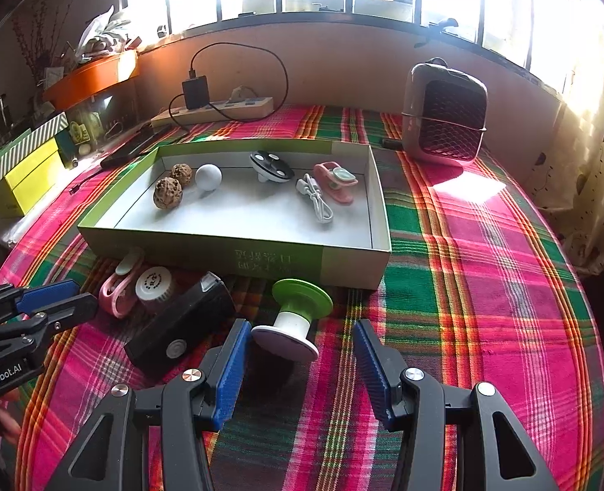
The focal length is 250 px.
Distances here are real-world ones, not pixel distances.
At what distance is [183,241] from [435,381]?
0.489 ft

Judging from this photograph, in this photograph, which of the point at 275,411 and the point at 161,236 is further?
the point at 161,236

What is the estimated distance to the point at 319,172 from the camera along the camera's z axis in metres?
0.228

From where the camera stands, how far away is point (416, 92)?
0.238m

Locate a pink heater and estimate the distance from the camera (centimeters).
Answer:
(446,117), 24.2 centimeters

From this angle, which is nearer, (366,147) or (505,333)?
(505,333)

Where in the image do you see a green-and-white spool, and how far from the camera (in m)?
(296, 317), 0.117 m

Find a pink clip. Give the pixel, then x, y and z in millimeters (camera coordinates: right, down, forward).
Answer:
[337, 181], at (30, -54, 210)

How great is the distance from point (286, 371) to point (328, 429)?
3.8 centimetres

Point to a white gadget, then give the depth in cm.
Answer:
(271,164), 23.3 cm

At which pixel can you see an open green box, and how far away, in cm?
(261, 255), 14.4 cm

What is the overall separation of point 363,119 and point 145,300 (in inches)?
17.56

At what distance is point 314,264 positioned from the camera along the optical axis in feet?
0.472

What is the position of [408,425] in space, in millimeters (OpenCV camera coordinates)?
(32, 53, 57)

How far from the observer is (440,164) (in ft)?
0.980

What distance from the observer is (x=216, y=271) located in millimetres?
162

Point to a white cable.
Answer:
[316, 198]

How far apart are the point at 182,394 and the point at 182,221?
0.172 metres

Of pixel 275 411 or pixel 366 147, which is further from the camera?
pixel 366 147

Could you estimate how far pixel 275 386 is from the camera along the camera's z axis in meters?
0.114

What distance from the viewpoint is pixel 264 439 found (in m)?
0.094

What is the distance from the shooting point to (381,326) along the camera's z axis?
5.44 inches

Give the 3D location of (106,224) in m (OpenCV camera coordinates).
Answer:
(-0.185, -0.024, 0.189)
